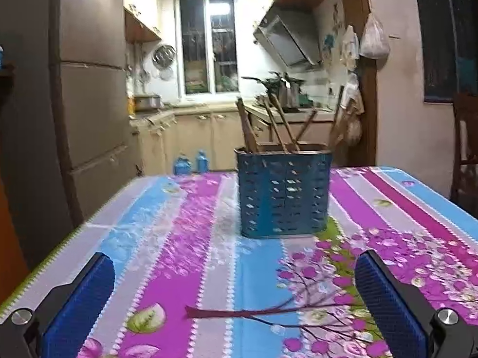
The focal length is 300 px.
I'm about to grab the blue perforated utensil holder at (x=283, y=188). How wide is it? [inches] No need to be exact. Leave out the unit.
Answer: 6
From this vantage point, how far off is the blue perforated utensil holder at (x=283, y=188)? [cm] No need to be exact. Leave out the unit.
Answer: 45
